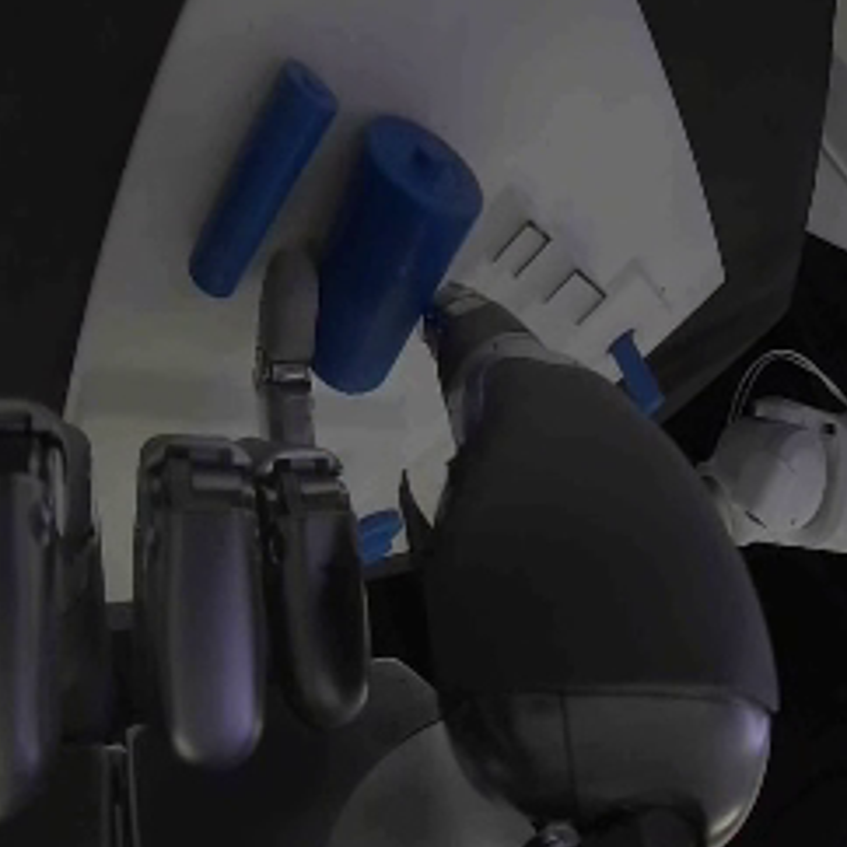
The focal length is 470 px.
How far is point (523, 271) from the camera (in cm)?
17.2
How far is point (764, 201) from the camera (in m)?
0.244
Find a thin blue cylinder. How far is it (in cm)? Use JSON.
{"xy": [267, 176], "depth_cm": 9.3}
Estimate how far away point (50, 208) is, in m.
0.095
